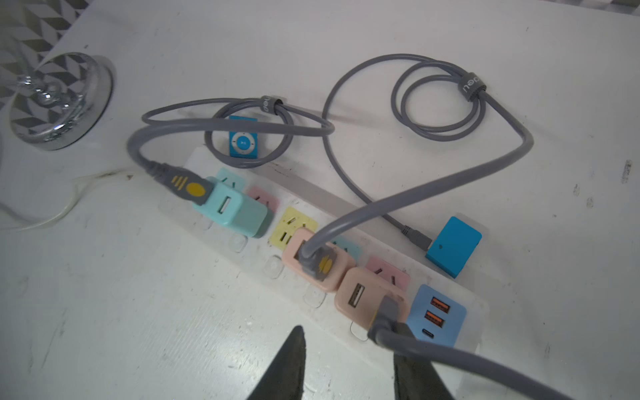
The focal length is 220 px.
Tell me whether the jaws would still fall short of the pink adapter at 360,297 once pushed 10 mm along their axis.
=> Yep.
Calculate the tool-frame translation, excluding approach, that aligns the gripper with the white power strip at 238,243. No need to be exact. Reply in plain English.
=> The in-plane displacement from the gripper axis to the white power strip at 238,243 amounts to 88 mm to the left and 24 mm down.
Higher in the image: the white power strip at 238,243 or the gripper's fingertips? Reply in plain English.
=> In the image, the white power strip at 238,243 appears higher than the gripper's fingertips.
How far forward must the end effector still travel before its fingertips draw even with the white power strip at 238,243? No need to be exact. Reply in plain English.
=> Measured along the approach axis, the fingertips are short of the white power strip at 238,243 by 97 mm.
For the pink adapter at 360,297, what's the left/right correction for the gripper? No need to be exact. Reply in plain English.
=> The sideways correction needed to align the end effector with the pink adapter at 360,297 is 9 mm to the right.
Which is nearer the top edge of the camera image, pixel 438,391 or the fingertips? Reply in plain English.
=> The fingertips are nearer the top of the camera image than pixel 438,391.
